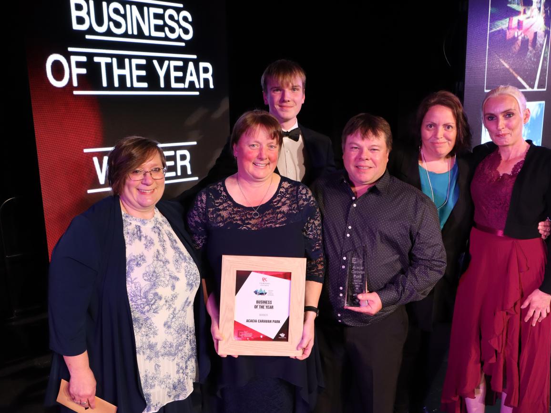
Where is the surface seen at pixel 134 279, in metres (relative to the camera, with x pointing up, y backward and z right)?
(-0.30, -2.03, -0.59)

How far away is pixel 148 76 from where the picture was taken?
3520 millimetres

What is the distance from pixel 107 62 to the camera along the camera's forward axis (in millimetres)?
3272

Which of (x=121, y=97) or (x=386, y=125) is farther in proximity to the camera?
(x=121, y=97)

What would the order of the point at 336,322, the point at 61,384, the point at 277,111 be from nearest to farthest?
the point at 61,384, the point at 336,322, the point at 277,111

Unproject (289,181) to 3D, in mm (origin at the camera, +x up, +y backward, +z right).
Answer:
(117, -2291, 64)

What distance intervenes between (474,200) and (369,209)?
89 centimetres

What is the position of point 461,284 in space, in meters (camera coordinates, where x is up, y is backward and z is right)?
(-0.46, -2.87, 1.10)

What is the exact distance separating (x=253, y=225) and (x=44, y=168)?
163 centimetres

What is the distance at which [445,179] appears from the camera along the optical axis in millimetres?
2799

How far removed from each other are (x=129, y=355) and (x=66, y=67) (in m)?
1.97

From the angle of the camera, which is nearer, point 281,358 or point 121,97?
point 281,358

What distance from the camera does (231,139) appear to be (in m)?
2.29

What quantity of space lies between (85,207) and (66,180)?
240 millimetres

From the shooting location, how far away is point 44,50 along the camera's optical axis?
2.98 meters

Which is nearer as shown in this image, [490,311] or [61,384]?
[61,384]

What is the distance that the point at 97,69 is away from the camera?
3244mm

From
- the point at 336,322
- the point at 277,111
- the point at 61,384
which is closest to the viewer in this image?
the point at 61,384

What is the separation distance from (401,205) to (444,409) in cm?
156

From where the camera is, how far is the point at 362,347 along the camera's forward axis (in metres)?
2.37

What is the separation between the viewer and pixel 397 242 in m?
2.28

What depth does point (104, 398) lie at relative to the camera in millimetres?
2047

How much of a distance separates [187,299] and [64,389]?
0.62 metres
